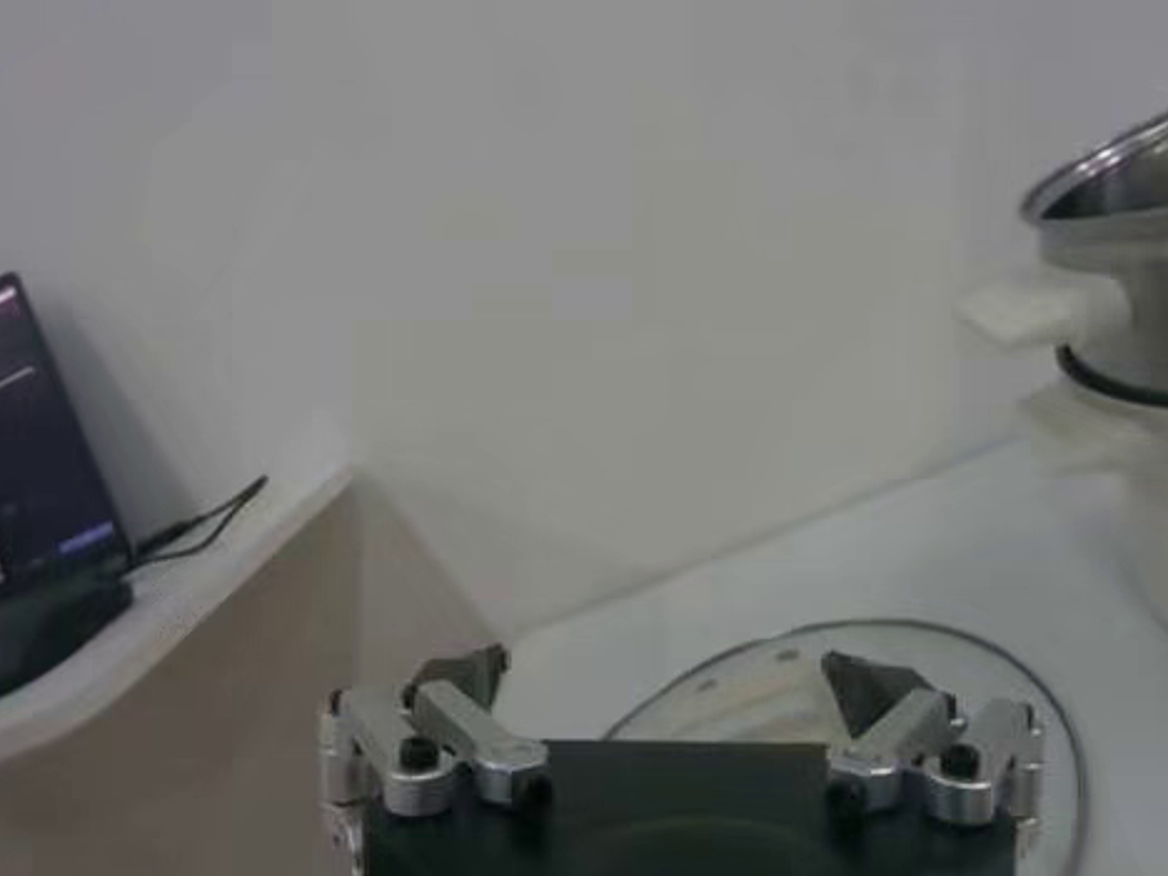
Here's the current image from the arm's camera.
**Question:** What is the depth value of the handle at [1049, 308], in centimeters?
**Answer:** roughly 31.6 centimeters

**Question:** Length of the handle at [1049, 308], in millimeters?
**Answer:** roughly 66 millimeters

